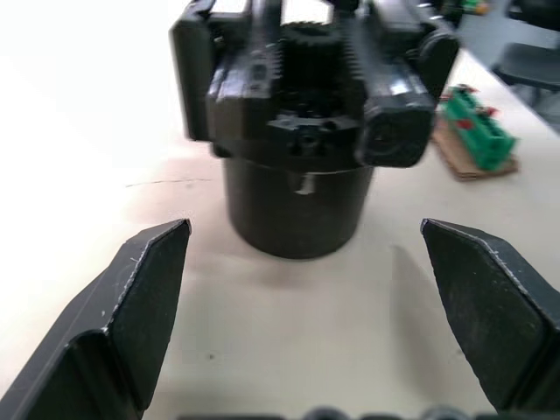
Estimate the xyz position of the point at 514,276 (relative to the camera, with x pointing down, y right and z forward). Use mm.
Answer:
(13, 45, 65)

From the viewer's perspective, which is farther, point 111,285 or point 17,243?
point 17,243

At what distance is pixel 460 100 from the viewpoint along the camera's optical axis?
15.9 cm

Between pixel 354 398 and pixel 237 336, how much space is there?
33 millimetres

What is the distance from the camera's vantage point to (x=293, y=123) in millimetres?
66

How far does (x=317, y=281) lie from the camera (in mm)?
105

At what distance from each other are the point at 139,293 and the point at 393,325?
6.7 centimetres

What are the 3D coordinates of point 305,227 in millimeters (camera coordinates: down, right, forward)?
(5, 8, 97)

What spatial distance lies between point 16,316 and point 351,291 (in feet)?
0.302

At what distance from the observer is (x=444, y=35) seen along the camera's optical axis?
65 millimetres

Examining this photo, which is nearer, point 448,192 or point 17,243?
point 17,243

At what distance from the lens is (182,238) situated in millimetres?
99

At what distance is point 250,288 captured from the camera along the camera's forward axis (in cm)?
10.2

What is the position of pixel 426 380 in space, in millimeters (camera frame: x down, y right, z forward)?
(42, 36, 84)

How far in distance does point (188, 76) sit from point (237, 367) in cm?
6.8

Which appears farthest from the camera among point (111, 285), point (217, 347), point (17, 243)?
point (17, 243)

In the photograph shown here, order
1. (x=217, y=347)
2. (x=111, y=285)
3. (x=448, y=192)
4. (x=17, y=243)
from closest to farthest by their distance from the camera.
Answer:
(x=111, y=285)
(x=217, y=347)
(x=17, y=243)
(x=448, y=192)

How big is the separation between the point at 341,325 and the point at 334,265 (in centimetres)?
2.0

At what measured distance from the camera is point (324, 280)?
4.15 inches

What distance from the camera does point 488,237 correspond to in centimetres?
7.7

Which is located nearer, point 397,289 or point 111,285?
point 111,285

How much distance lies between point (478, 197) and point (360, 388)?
94 mm

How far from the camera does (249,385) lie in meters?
0.082
